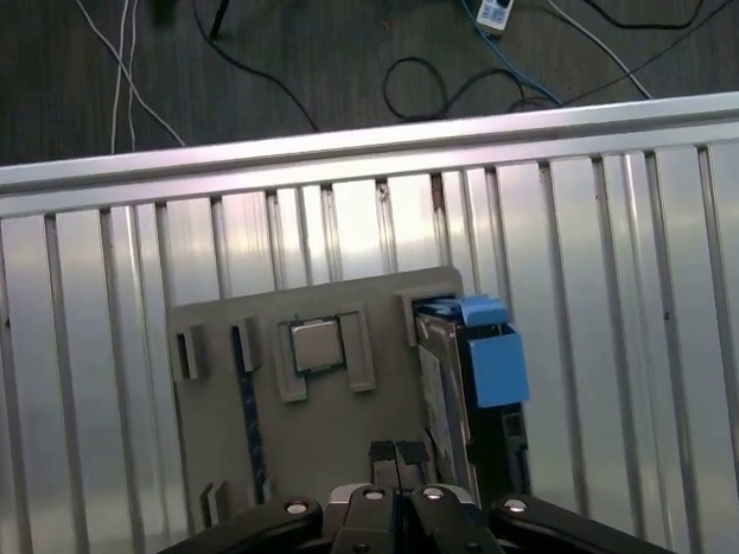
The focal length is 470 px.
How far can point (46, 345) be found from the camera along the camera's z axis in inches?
13.05

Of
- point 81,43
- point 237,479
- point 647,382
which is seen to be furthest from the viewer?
point 81,43

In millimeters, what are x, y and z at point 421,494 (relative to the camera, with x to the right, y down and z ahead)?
(13, 54, 116)

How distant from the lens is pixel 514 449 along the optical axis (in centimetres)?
18.3

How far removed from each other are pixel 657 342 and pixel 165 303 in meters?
0.361

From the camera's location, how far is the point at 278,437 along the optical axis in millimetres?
325

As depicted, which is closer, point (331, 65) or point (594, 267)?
point (594, 267)

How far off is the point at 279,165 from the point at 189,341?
0.462 feet

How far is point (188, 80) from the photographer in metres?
1.195

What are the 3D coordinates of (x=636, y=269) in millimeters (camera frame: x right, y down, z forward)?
(198, -5, 348)

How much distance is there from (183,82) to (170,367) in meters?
1.081

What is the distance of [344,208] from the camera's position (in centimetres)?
34.2

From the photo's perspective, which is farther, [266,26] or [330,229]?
[266,26]

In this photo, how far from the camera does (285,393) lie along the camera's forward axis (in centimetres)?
31.7

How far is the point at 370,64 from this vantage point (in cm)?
120.2

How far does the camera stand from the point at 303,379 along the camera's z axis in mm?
319

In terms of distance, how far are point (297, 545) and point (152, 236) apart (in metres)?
0.286

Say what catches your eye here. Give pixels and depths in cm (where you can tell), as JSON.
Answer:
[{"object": "disk", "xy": [443, 389]}, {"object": "processor chip", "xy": [317, 344], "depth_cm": 31.8}]
